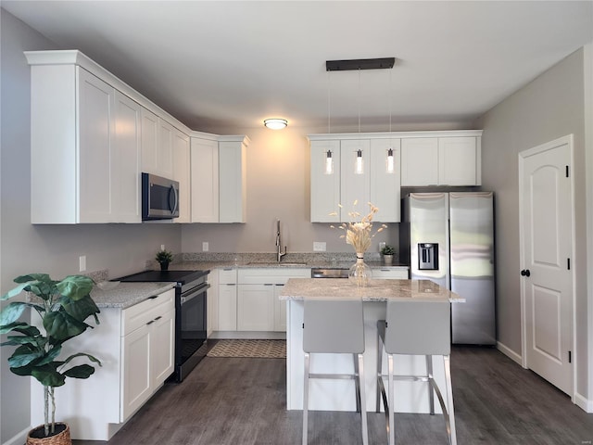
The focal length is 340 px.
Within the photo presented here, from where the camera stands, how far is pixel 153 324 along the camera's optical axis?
2609 mm

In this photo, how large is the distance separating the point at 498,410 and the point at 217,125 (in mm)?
4403

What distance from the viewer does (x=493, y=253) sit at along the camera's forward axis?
153 inches

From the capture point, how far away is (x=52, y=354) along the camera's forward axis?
1.90 meters

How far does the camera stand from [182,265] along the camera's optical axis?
4.29m

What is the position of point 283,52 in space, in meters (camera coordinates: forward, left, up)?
(2.68, 0.11, 1.35)

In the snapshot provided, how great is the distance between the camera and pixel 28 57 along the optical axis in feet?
7.22

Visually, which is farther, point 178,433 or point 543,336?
point 543,336

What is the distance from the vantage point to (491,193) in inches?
153

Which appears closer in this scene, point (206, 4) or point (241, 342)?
point (206, 4)

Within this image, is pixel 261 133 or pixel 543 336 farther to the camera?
pixel 261 133

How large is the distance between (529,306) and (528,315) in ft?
0.32

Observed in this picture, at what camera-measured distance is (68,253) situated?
2566 millimetres

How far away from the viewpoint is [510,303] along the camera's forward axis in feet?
11.9

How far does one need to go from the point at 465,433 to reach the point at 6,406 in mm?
2944

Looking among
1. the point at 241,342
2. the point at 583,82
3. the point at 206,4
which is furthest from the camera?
the point at 241,342

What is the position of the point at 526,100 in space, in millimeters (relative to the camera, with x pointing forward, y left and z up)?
(3342, -2279, 1206)

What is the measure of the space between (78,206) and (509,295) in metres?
4.11

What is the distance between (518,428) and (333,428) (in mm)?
1296

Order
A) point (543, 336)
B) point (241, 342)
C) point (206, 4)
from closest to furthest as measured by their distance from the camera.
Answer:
point (206, 4) < point (543, 336) < point (241, 342)

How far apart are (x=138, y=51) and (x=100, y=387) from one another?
8.08 feet

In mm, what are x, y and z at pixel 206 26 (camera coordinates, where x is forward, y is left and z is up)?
(2320, 621, 1347)

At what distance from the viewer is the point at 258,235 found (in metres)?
4.77
